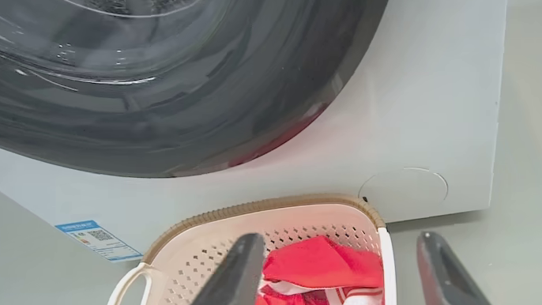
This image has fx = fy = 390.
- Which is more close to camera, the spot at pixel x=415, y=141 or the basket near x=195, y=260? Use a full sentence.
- Of the spot at pixel x=415, y=141 and the basket near x=195, y=260, nearest the camera position is the spot at pixel x=415, y=141.
